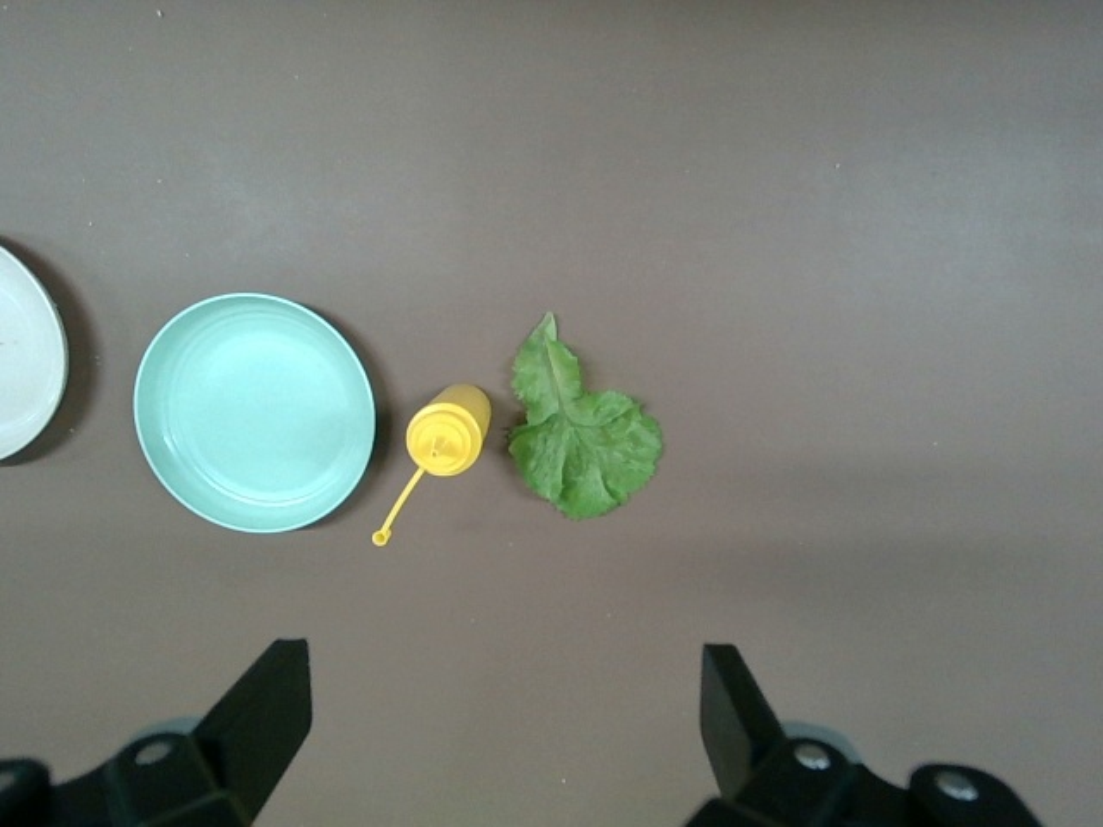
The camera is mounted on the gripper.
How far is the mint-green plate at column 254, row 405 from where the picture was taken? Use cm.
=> 55.9 centimetres
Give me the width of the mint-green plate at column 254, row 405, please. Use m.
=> 0.198 metres
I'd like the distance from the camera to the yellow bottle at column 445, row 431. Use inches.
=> 16.2 inches
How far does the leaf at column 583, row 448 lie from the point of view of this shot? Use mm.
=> 554 millimetres
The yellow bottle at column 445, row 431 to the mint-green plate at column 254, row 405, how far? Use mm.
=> 239 millimetres
